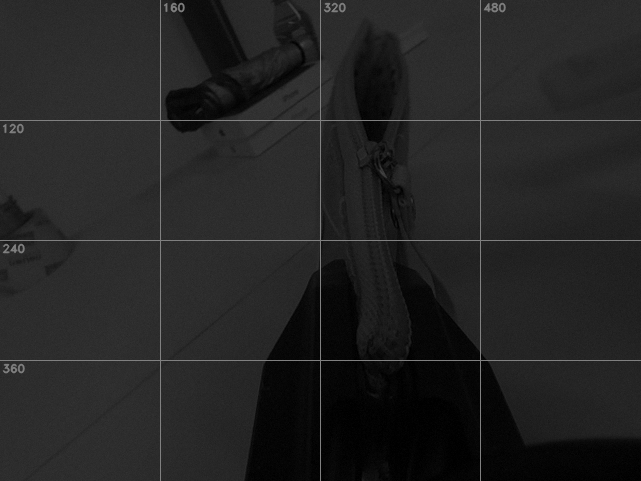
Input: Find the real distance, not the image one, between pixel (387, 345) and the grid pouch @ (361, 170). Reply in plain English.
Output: Measured in 3D, the distance from pixel (387, 345) to the grid pouch @ (361, 170) is 3.9cm.
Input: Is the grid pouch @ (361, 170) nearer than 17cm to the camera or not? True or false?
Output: True
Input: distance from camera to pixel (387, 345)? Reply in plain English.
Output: The picture puts pixel (387, 345) at a depth of 6.1cm.
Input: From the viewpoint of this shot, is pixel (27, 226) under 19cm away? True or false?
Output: False
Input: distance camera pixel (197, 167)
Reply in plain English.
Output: The distance between the lens and pixel (197, 167) is 57.4cm.
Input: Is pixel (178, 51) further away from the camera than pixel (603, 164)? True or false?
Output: True
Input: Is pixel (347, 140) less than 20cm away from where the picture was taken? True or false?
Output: True
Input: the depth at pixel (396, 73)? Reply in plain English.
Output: Pixel (396, 73) sits 12.0cm from the camera.
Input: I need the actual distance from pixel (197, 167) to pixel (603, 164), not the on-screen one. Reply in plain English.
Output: The 3D distance between pixel (197, 167) and pixel (603, 164) comes to 47.3cm.
